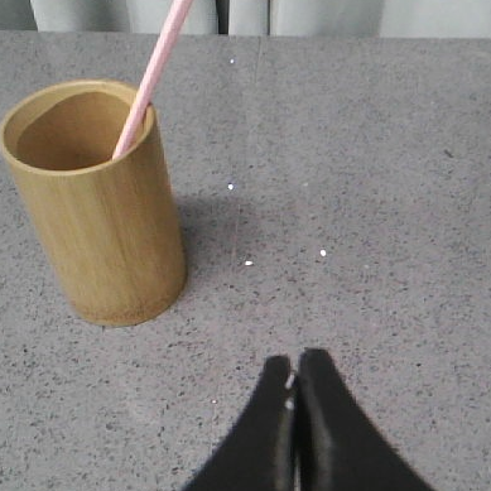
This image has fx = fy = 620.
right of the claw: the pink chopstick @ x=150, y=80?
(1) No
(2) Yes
1
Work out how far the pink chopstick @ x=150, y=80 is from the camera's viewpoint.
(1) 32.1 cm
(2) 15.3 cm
1
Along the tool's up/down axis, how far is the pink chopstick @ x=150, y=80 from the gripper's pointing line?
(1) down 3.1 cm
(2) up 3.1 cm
2
